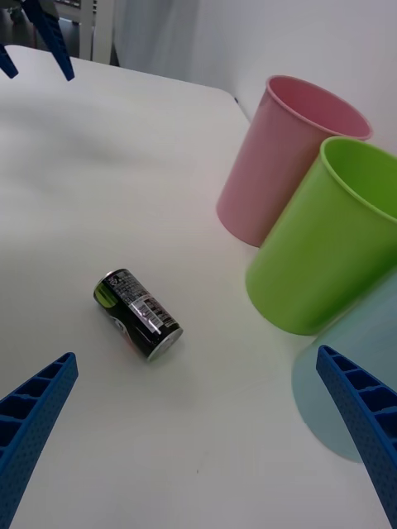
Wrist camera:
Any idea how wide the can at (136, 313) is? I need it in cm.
5.0 cm

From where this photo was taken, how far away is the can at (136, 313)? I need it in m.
0.354 m

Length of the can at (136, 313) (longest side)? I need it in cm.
10.9 cm

